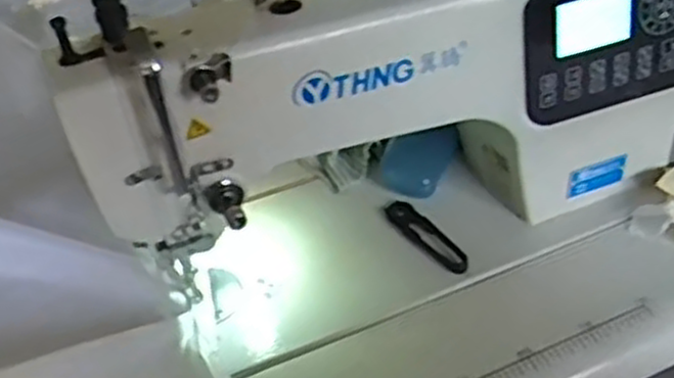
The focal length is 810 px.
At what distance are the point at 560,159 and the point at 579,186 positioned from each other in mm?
46

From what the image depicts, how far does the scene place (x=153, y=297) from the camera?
63.5 cm

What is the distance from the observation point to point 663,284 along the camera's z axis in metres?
0.634

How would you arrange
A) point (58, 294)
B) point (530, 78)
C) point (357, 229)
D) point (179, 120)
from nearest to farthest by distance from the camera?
point (179, 120) < point (530, 78) < point (58, 294) < point (357, 229)

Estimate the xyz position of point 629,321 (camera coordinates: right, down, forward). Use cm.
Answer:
(21.6, 9.8, 58.5)

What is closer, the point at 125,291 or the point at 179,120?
the point at 179,120

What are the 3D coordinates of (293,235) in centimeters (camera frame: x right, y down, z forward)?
(-3.8, 4.1, 72.1)

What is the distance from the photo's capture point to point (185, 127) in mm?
507

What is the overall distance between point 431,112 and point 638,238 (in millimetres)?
223

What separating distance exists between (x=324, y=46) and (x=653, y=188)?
336mm

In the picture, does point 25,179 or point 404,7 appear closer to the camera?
point 404,7

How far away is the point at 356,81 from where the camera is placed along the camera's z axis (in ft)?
1.740

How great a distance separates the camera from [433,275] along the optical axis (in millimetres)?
646

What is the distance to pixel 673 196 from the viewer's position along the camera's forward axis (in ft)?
2.131

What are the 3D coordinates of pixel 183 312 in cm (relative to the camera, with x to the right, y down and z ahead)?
(-11.6, 9.3, 62.9)

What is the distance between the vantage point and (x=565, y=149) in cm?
61.9

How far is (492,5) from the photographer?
53.5 centimetres

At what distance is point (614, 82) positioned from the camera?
0.589 m

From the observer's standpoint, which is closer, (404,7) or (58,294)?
(404,7)

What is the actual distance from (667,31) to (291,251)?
35.9cm

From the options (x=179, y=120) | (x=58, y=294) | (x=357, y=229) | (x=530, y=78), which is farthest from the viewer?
(x=357, y=229)

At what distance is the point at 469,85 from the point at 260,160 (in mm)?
154

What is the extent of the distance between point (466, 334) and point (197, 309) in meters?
0.234
